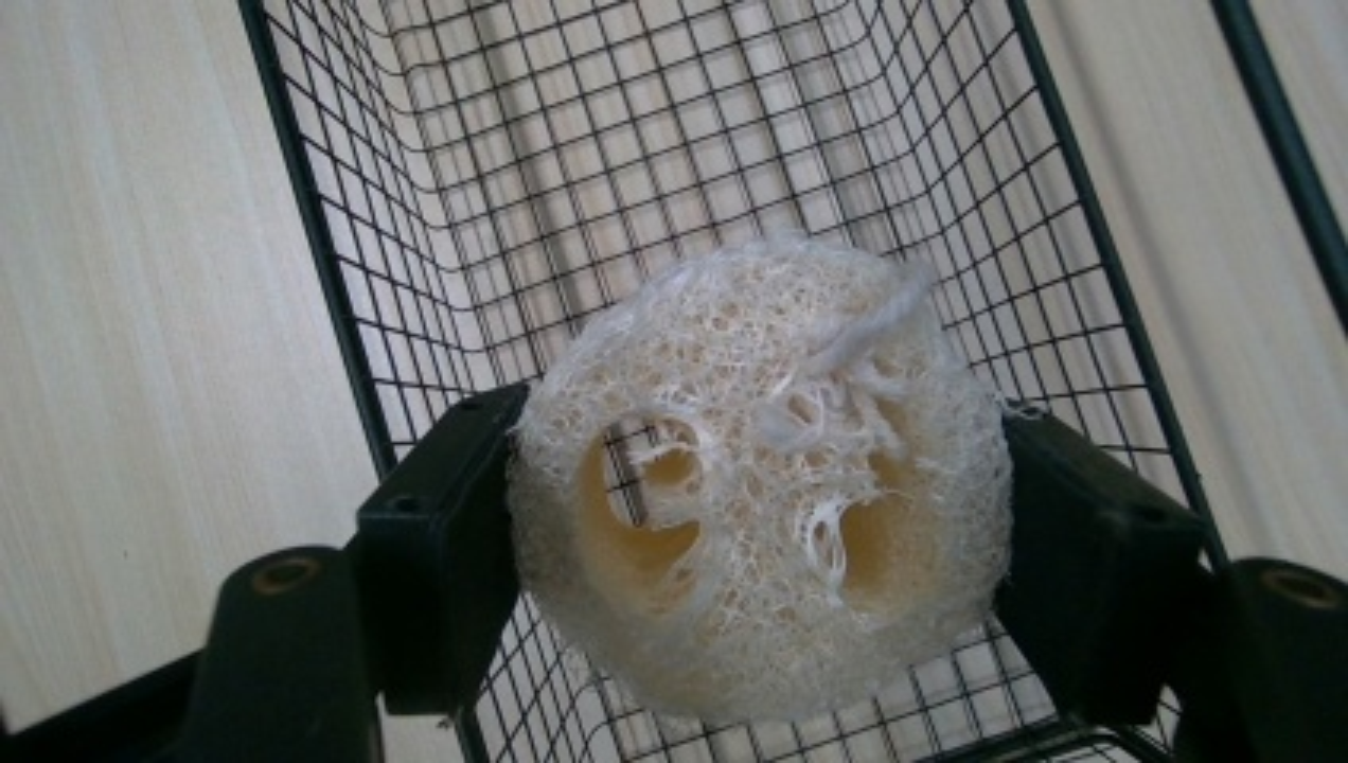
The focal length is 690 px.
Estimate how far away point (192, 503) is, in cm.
21.2
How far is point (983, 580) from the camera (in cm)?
7.6
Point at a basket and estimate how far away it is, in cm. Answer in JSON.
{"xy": [542, 147], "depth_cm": 21.4}
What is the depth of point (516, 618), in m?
0.208
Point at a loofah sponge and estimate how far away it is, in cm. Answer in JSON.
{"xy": [761, 472], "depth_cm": 7.2}
